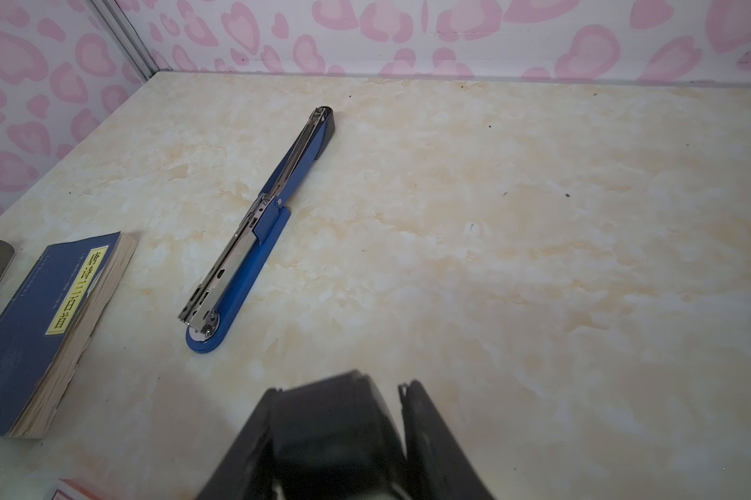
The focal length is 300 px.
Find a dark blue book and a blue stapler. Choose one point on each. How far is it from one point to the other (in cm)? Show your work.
Dark blue book: at (8, 389), depth ≈ 27.2 cm
Blue stapler: at (210, 310), depth ≈ 26.4 cm
Difference across the image ≈ 19.8 cm
Depth difference = 27.2 − 26.4 = 0.8 cm
Distance = √(difference across the image² + depth difference²) = √(19.8² + 0.8²) = 19.8 cm
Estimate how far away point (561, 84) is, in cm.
35.4
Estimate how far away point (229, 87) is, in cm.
52.3
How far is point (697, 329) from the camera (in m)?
0.200
